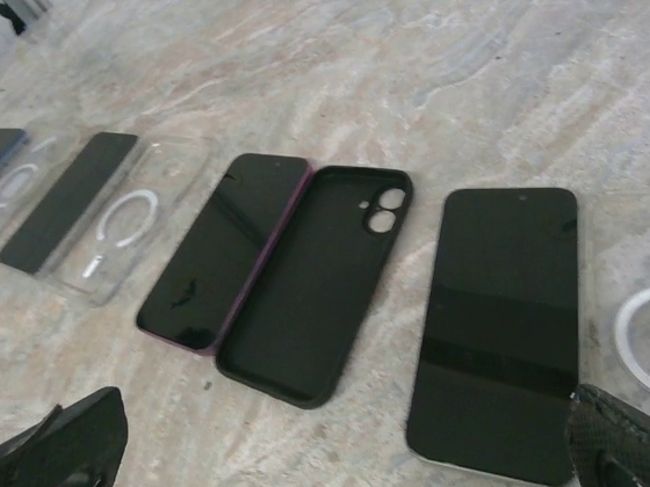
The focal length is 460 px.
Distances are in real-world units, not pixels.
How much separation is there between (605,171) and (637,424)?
0.214 m

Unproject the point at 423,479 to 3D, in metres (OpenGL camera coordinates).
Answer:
(0.042, -0.101, -0.192)

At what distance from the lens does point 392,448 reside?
0.667 feet

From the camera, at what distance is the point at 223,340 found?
0.854 feet

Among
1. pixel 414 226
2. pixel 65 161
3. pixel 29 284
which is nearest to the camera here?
pixel 414 226

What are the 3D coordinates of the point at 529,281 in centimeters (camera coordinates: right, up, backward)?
(9.8, -1.8, -21.4)

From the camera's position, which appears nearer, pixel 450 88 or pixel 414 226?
pixel 414 226

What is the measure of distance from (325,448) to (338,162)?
0.186 m

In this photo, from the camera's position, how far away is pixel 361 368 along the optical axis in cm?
22.9

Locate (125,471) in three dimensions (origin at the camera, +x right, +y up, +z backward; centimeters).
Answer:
(-10.5, -12.1, -24.1)

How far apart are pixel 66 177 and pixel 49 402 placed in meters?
0.213

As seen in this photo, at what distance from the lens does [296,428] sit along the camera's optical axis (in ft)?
0.733

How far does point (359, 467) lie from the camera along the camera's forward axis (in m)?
0.203

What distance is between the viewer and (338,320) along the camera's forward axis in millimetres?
245

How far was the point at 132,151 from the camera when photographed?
39.9 cm

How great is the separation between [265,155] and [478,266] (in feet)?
0.582

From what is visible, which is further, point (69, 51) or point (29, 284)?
point (69, 51)

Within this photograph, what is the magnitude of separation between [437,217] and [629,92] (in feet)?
0.471

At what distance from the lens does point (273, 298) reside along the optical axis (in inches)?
10.50

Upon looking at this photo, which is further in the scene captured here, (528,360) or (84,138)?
(84,138)

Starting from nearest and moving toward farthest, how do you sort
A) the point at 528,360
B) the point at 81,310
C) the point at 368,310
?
the point at 528,360 → the point at 368,310 → the point at 81,310

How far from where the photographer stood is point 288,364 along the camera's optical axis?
0.240m

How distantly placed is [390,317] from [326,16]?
331 mm
